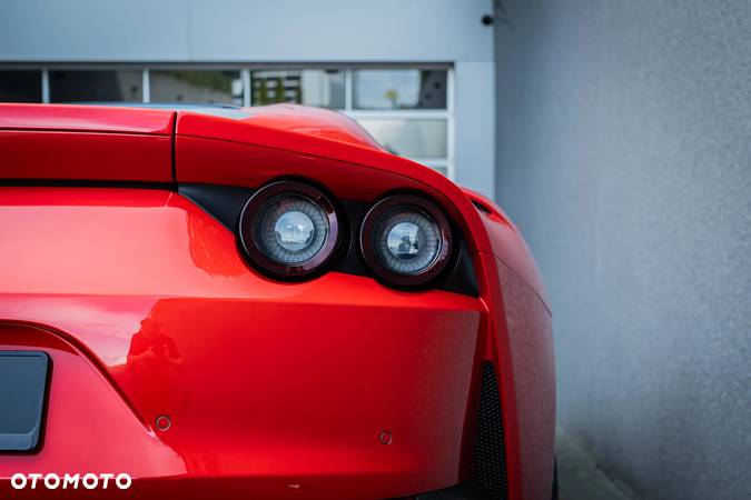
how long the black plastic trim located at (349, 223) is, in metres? 0.4
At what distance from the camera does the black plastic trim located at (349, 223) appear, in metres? 1.6
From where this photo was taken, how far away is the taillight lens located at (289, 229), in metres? 1.6
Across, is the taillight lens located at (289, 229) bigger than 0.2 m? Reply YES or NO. NO.
